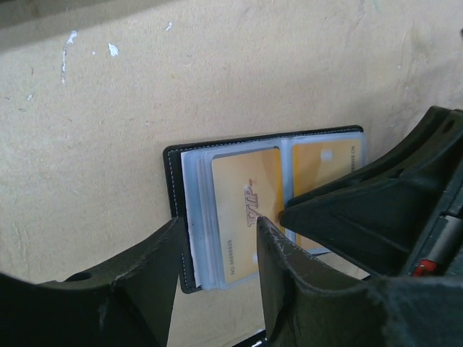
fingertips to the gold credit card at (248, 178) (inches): 2.1
